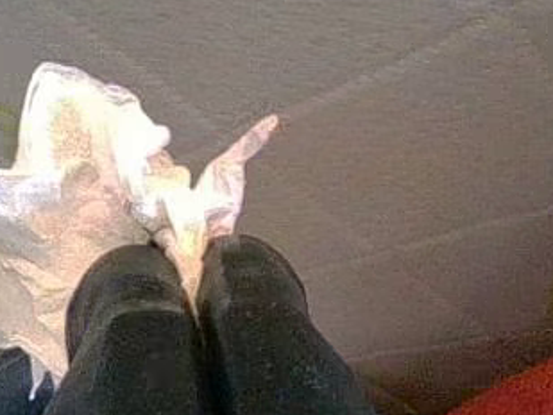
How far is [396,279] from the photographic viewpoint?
0.37m

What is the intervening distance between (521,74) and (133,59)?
5.03 inches

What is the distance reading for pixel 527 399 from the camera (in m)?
0.32

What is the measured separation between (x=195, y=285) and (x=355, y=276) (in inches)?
11.21

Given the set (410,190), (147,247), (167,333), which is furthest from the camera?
(410,190)

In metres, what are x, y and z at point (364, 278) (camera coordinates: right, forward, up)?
(0.043, 0.372, -0.036)

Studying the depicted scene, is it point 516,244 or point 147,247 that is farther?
point 516,244

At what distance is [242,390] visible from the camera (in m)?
0.06

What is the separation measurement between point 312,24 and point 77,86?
0.421 feet

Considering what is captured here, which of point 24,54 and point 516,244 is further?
point 516,244

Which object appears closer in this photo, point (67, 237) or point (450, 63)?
point (67, 237)

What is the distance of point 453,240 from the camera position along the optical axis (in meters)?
0.33

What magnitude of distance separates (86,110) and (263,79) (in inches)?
5.79

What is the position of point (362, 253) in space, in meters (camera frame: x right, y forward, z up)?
(0.040, 0.351, -0.022)

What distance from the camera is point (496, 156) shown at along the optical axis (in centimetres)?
28.0

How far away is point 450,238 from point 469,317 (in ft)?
0.25

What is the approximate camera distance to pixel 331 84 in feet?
0.84

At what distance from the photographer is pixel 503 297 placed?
0.37m

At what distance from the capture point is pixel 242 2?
227 millimetres

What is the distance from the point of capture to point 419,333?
416 millimetres

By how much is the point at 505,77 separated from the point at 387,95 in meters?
0.04

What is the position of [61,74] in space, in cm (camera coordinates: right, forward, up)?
(-3.6, 12.0, 2.3)

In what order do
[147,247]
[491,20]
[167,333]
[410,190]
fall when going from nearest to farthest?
[167,333], [147,247], [491,20], [410,190]
